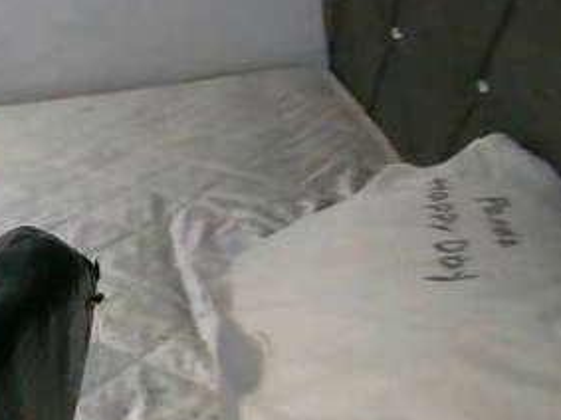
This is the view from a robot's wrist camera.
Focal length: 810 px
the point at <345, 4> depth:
1264 millimetres.
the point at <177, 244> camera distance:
939 millimetres.
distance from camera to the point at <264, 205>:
1014 millimetres.
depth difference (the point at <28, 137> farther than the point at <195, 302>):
443 millimetres.
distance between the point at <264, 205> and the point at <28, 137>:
468 millimetres.
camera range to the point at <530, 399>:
424 millimetres.
